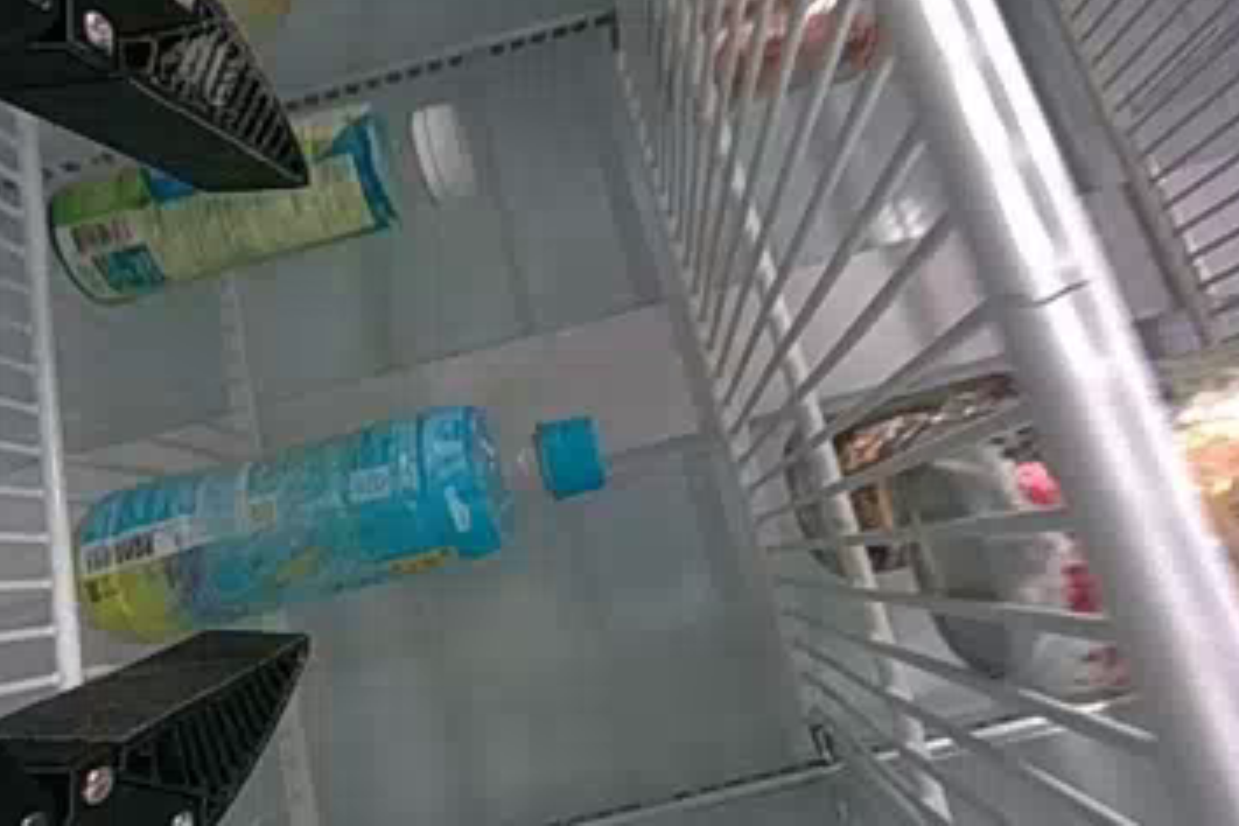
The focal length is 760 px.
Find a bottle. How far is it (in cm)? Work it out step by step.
Pixel: (320, 519)
Endpoints: (77, 580), (596, 449)
Size in pixels = √((596 - 77)² + (580 - 449)²) = 535 px
Physical size ≈ 20.1 cm
Depth = focal length · physical size / size in pixels = 760 · 20.1 / 535 = 28.6 cm
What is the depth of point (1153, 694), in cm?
9.6
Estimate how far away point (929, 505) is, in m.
0.179
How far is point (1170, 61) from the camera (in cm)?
42.1
